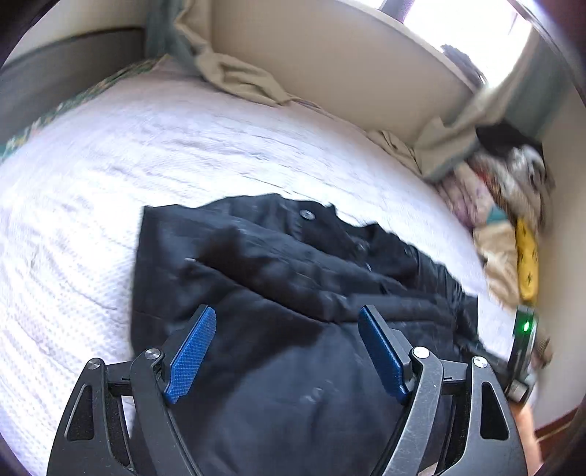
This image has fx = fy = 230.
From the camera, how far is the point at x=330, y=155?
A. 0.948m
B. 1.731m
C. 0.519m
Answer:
C
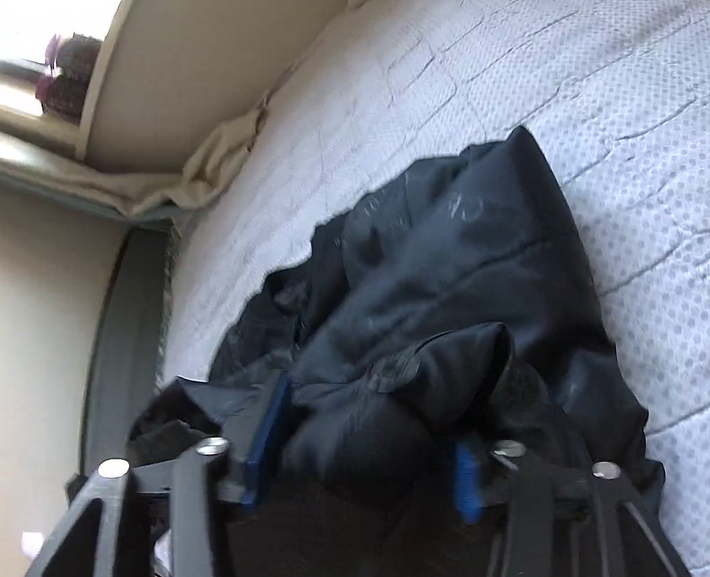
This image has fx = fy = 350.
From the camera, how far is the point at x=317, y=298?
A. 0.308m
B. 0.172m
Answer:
A
